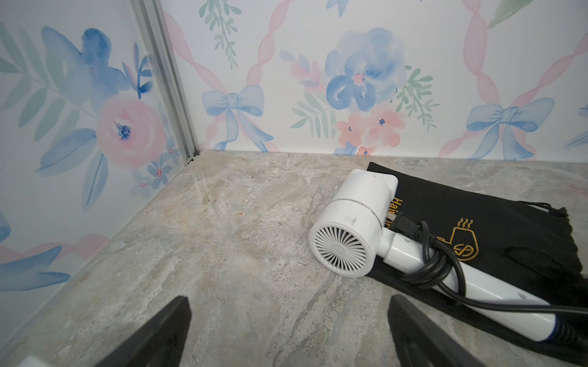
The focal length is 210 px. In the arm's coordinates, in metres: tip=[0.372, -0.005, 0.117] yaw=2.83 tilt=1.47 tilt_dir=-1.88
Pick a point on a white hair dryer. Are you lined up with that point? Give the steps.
White hair dryer: at (350, 234)
Going straight down, the gripper lands: below the picture
Gap right in the picture ≈ 0.056 m
Gap up in the picture ≈ 0.085 m
Picture right, in the arm's axes = (cos(yaw), sin(yaw)) = (cos(2.83), sin(2.83)) = (-0.952, 0.307)
Picture up, in the arm's axes = (-sin(yaw), cos(yaw)) = (-0.307, -0.952)
Move = gap right · picture right + gap up · picture up = 0.056 · (-0.952, 0.307) + 0.085 · (-0.307, -0.952) = (-0.079, -0.064) m
Target = tip + move = (0.372, -0.005) + (-0.079, -0.064) = (0.293, -0.069) m
Length of the move = √((-0.079)² + (-0.064)²) = 0.102 m
Lined up (within 0.02 m)? 0.102 ≥ 0.02, so no
